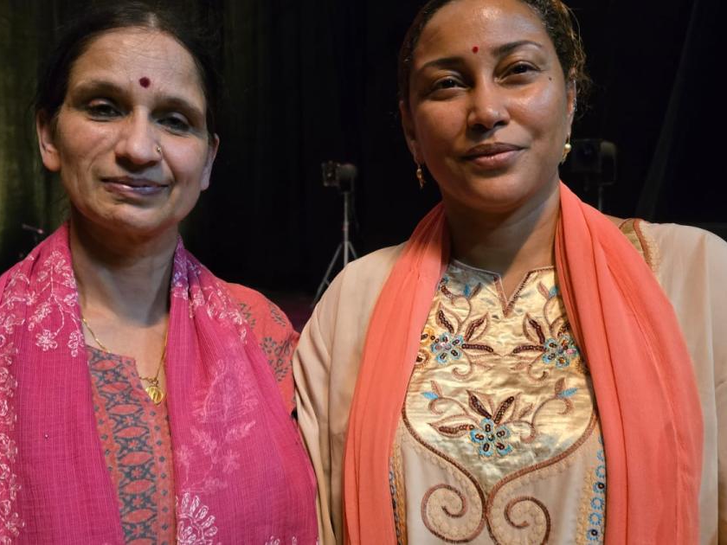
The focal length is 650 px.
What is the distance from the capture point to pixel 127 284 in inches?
46.4

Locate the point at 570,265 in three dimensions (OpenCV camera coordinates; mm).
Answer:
(354, -12, 1135)

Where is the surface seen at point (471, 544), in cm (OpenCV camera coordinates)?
(17, 43, 104)

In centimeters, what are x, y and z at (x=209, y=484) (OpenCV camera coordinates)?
(-25, 35, 105)

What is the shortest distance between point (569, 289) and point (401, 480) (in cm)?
43

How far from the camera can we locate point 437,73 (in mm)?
1131

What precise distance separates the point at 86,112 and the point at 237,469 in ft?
2.18

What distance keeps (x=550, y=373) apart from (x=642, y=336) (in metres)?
0.15

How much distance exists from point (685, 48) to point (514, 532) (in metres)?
3.26

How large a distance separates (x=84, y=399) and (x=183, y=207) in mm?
366

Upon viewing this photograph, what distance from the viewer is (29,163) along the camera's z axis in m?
4.73

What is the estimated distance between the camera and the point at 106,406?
41.6 inches

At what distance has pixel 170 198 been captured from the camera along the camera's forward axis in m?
1.11

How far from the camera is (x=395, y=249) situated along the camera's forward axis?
1373 mm

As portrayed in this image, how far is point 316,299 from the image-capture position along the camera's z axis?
543 centimetres

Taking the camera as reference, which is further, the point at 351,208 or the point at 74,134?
the point at 351,208

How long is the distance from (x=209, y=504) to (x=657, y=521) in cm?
69

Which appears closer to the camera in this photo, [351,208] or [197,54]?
[197,54]

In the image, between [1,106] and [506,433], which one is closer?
[506,433]

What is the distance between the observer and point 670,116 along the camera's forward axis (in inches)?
141

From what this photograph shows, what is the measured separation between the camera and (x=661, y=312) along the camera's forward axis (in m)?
1.06
